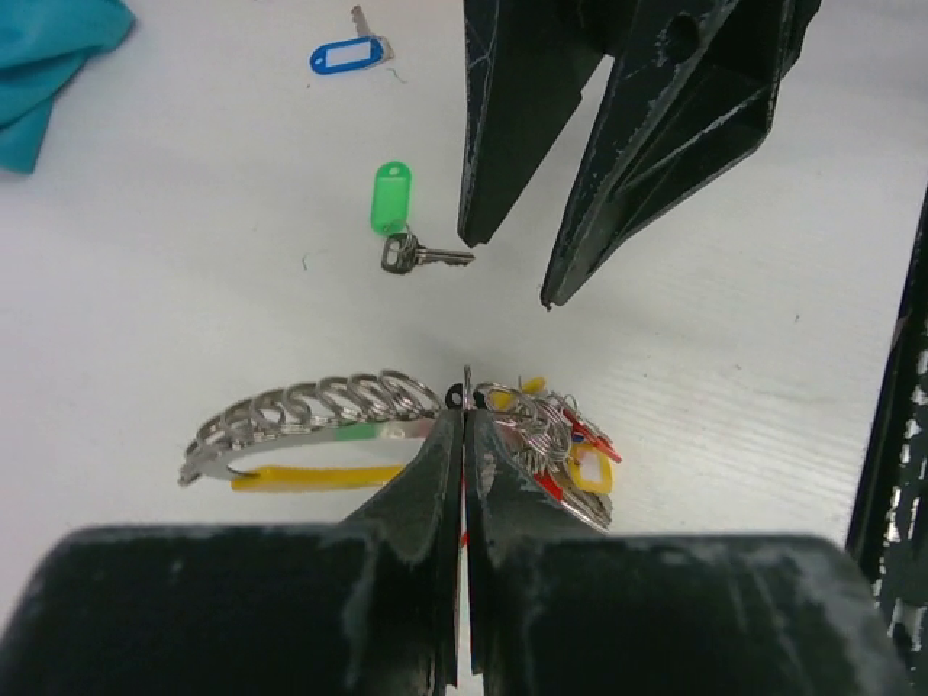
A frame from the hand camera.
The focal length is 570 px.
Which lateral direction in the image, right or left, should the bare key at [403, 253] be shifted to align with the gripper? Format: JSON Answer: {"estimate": "right"}
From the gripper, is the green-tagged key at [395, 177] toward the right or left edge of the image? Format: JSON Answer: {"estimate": "left"}
